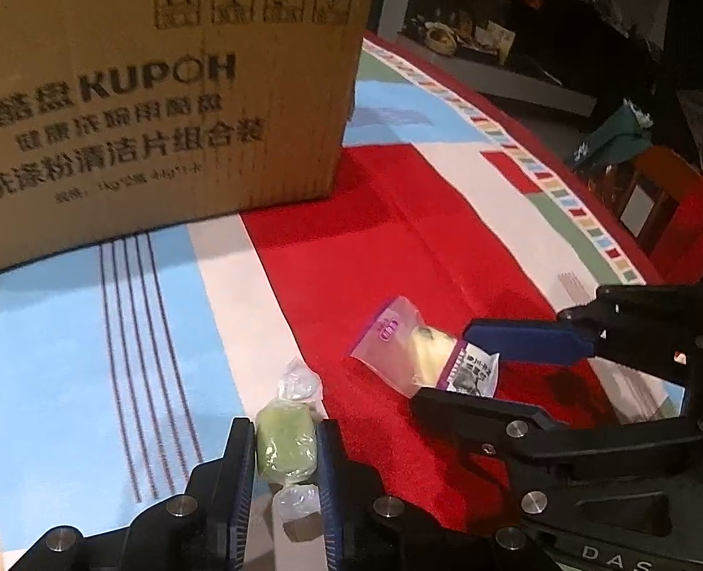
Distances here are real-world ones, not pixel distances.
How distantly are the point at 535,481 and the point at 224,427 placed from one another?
111 mm

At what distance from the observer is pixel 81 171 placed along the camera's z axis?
0.475 ft

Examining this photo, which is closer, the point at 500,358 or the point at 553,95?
the point at 500,358

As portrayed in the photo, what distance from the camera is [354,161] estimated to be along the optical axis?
0.914ft

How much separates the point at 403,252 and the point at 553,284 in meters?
0.108

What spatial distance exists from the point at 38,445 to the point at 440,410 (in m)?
0.156

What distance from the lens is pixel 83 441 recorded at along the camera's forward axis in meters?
0.119

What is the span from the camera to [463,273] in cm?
22.7

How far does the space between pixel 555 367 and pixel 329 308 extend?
12.8 cm

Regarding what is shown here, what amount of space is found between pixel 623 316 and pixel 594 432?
2.49 inches

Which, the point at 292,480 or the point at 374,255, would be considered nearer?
the point at 292,480

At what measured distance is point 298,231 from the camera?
218 mm

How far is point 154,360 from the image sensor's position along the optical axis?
5.89 inches

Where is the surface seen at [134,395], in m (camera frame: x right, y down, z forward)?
(-0.085, 0.043, 0.138)

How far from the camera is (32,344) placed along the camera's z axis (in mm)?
138

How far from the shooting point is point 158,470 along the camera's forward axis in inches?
4.79

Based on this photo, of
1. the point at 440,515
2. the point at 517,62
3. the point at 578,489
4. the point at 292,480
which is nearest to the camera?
the point at 578,489

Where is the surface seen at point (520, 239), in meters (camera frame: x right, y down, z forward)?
(0.120, -0.034, 0.266)

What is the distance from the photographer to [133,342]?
0.500ft

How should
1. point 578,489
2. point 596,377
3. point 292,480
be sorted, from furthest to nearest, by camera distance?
point 596,377
point 292,480
point 578,489

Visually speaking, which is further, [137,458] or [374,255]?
[374,255]

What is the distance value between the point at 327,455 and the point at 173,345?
94 mm

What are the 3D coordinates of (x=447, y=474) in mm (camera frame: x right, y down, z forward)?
(41, 75, 147)
